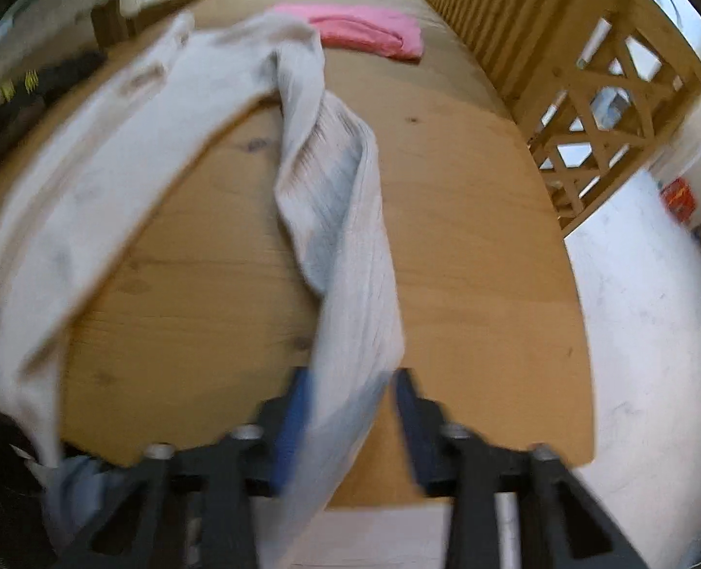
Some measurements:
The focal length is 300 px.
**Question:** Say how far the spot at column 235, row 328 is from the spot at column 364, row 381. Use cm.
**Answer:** 7.8 centimeters

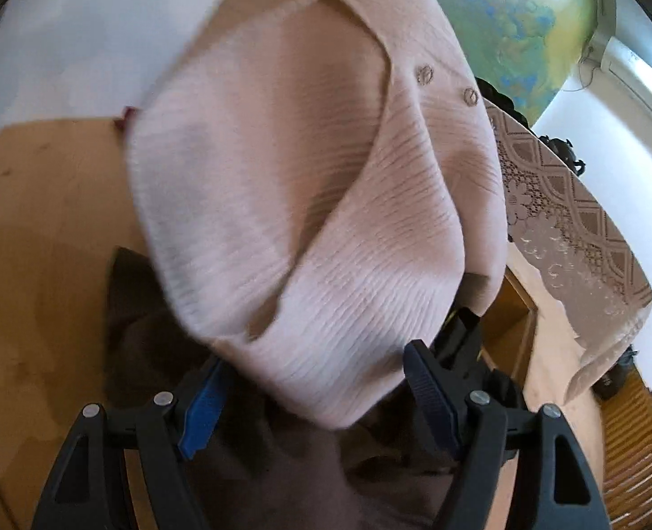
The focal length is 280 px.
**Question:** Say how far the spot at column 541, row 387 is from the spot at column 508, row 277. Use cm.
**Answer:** 55.0 centimeters

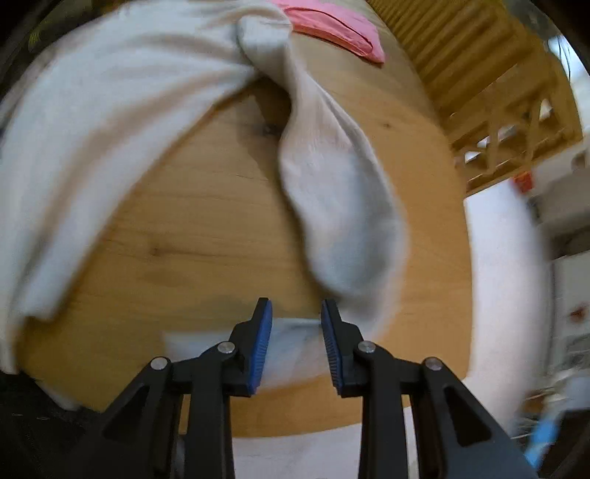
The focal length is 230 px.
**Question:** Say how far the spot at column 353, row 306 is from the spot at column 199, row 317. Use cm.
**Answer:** 9.7 centimeters

